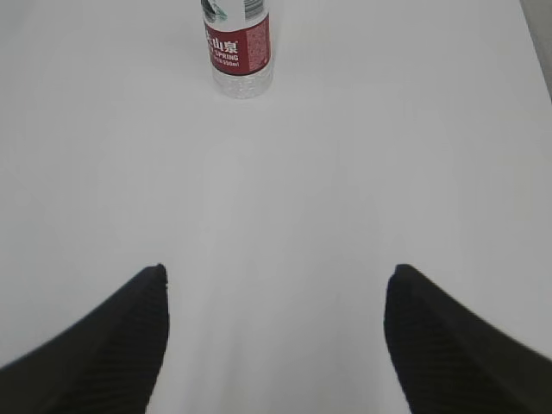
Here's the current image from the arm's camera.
How far does the camera sit from the spot at (x=362, y=180) (inches)?
15.1 inches
How far does the camera sit from the spot at (x=435, y=128) (inches)?
16.4 inches
How far does the camera sit from the spot at (x=112, y=260) (inches)?
13.4 inches
How far does the camera sit from the spot at (x=132, y=24) (inches)?
19.5 inches
